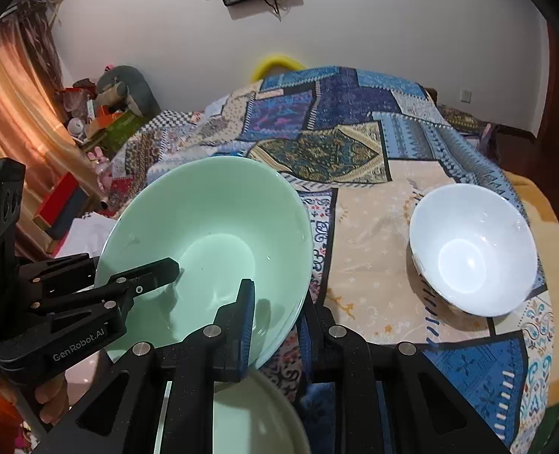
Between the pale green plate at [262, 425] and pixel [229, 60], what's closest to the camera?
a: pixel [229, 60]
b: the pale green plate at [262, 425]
b: the pale green plate at [262, 425]
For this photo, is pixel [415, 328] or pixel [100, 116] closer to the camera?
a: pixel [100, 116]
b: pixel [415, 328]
b: pixel [415, 328]
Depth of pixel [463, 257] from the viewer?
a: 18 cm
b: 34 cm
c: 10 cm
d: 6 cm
a: 18 cm
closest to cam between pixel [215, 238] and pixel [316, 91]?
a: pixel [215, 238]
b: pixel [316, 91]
a: pixel [215, 238]
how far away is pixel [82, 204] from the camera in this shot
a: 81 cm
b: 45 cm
a: 81 cm
